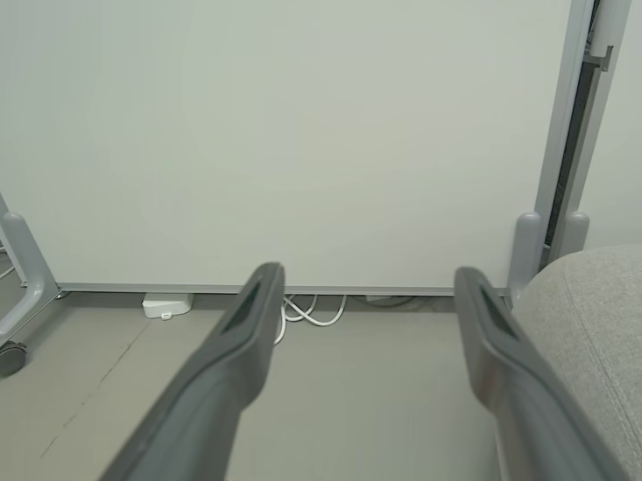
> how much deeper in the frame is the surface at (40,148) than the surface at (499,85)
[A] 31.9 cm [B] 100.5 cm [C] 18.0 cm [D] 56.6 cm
[C]
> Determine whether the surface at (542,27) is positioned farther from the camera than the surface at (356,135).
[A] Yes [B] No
[B]
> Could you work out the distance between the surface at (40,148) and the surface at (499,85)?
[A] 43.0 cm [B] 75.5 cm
[B]
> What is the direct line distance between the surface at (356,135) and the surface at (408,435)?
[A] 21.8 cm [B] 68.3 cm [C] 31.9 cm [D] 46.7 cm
[D]
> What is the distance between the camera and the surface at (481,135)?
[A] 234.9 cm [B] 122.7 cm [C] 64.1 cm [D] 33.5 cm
[C]
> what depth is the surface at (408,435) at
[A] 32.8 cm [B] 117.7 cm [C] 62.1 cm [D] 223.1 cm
[C]
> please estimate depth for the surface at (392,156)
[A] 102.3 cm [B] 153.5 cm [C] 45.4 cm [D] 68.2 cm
[D]
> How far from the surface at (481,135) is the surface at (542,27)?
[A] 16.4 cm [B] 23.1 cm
[A]
